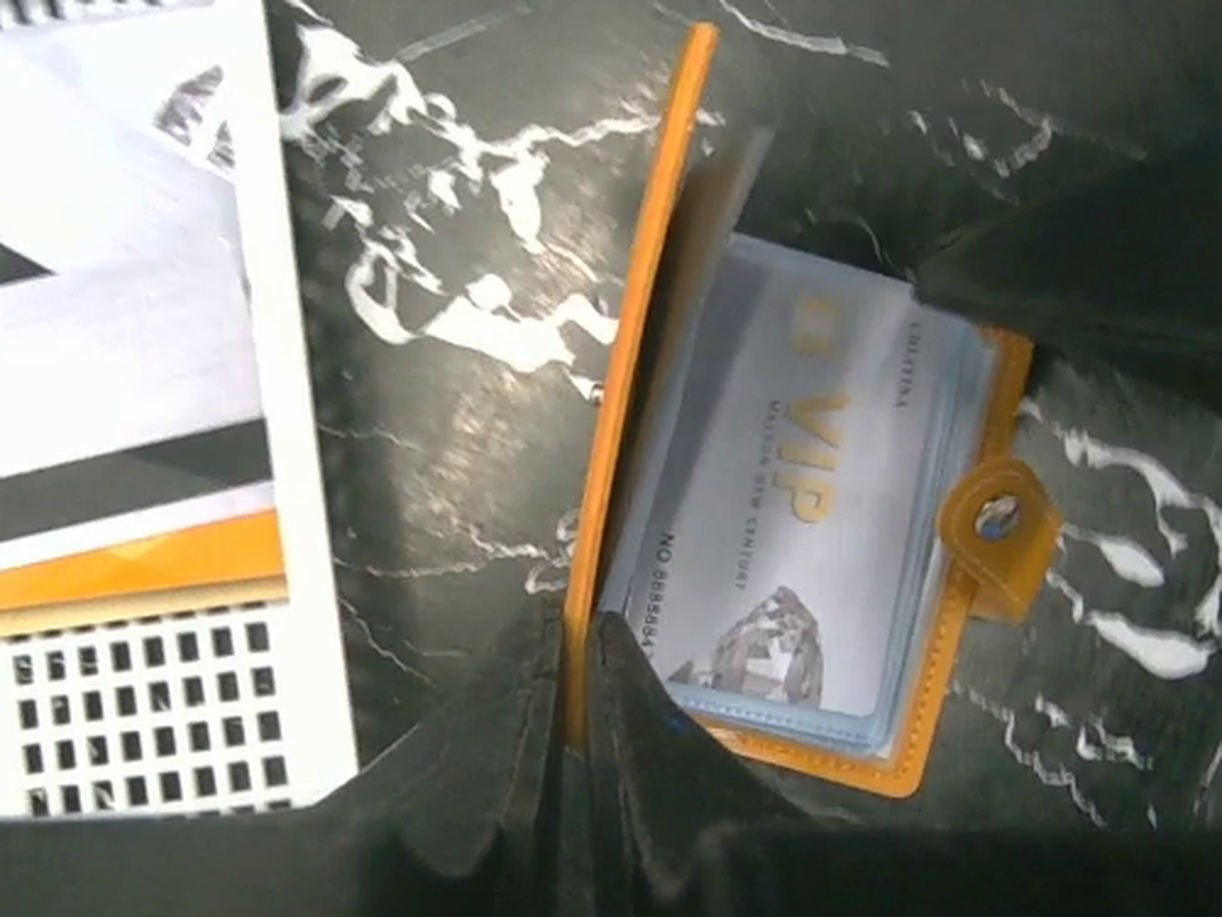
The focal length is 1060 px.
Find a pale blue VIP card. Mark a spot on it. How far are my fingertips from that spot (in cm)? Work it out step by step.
Where the fingertips would meet: pixel (572, 615), depth ≈ 14.9 cm
Pale blue VIP card: pixel (805, 453), depth ≈ 21.8 cm
Ahead = object depth − fingertip depth = 21.8 − 14.9 = 6.9 cm
Right of the fingertips ≈ 4.7 cm
Down from the fingertips ≈ -2.5 cm
Distance = √(ahead² + right² + down²) = √(6.9² + 4.7² + (-2.5)²) = 8.7 cm
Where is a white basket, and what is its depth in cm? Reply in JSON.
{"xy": [172, 712], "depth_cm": 22.6}
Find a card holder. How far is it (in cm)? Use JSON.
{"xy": [978, 539], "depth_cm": 20.0}
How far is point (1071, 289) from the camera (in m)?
0.150
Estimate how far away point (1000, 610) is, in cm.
22.1
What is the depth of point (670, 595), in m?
0.213
